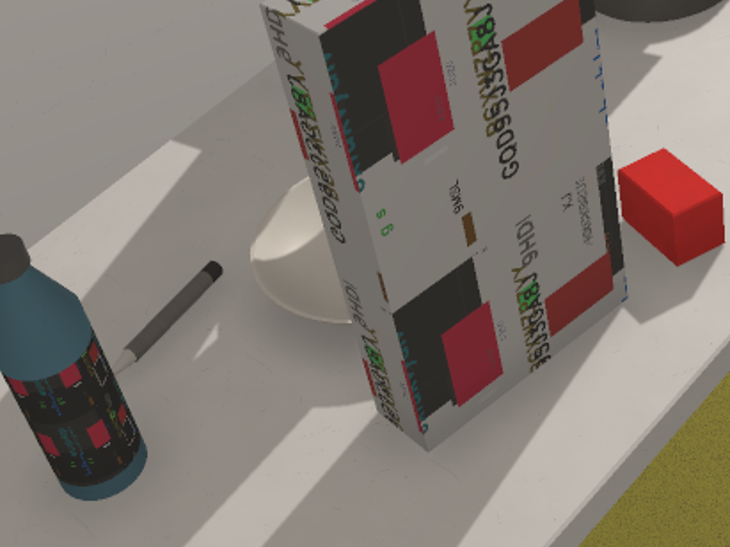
which one closer to camera, the marker seen at x=167, y=317 or the box seen at x=459, y=141?
A: the marker B: the box

B: the box

Need depth of the point at x=670, y=205 from the camera.
A: 500 millimetres B: 918 millimetres C: 1684 millimetres D: 273 millimetres

B: 918 millimetres

What's the distance to the block seen at x=672, y=206 from the camera position?
A: 1523 millimetres B: 916 millimetres

B: 916 millimetres

Need depth of the point at x=510, y=343 from the camera.
A: 3614 millimetres B: 1770 millimetres C: 867 millimetres

C: 867 millimetres

If I'm looking through this camera, how far away is the bottle seen at x=59, y=373?
A: 182 millimetres B: 385 millimetres C: 814 millimetres D: 86 millimetres

C: 814 millimetres

Work out whether the point at x=89, y=478 or the point at x=114, y=327 is the more distant one.
A: the point at x=89, y=478 B: the point at x=114, y=327

B: the point at x=114, y=327

distance camera the point at x=478, y=192
A: 2676 millimetres B: 1449 millimetres C: 784 millimetres

C: 784 millimetres

Depth of the point at x=464, y=267 from the viewer?
A: 806 millimetres B: 509 millimetres

A: 806 millimetres

